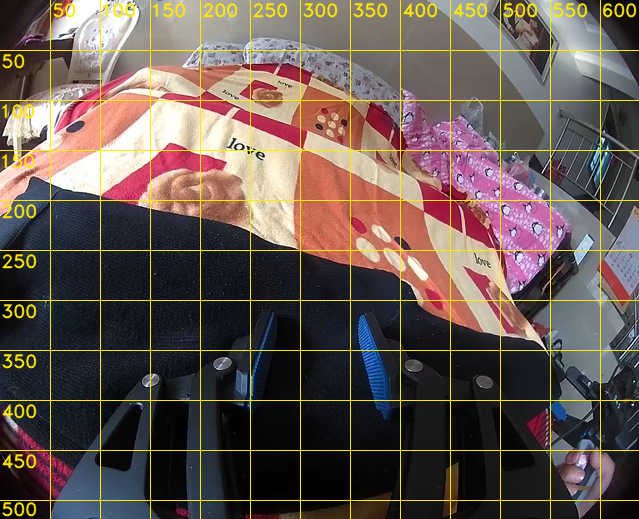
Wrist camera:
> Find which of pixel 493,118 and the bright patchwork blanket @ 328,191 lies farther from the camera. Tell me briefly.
Pixel 493,118, I'd say.
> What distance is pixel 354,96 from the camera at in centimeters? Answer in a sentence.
I'd say 83.2 centimetres.
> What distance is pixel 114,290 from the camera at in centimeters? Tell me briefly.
8.2 centimetres, roughly.
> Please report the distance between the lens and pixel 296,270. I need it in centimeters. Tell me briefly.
Approximately 14.6 centimetres.
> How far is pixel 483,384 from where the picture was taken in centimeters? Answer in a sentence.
The depth is 6.2 centimetres.
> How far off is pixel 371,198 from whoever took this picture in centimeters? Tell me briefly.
Depth: 37.3 centimetres.
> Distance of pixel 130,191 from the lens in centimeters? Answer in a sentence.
Pixel 130,191 sits about 16.5 centimetres away.
